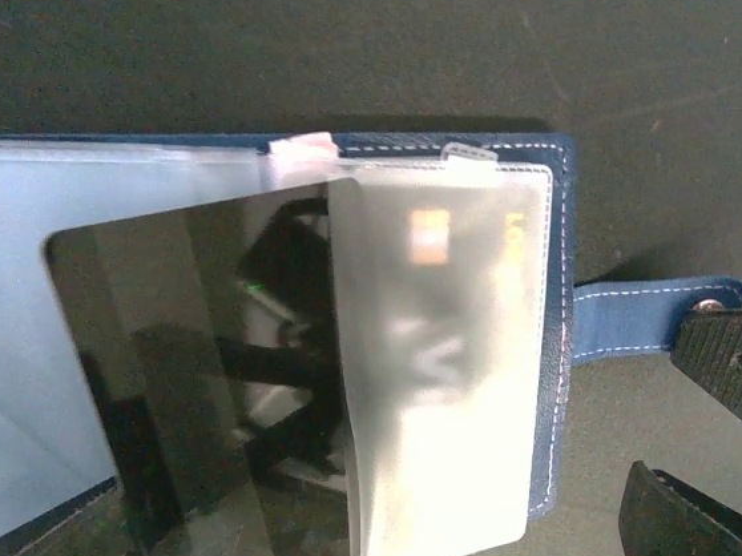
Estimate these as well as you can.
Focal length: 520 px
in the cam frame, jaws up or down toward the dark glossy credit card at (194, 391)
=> up
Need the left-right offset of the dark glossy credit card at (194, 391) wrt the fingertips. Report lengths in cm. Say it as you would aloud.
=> three centimetres left
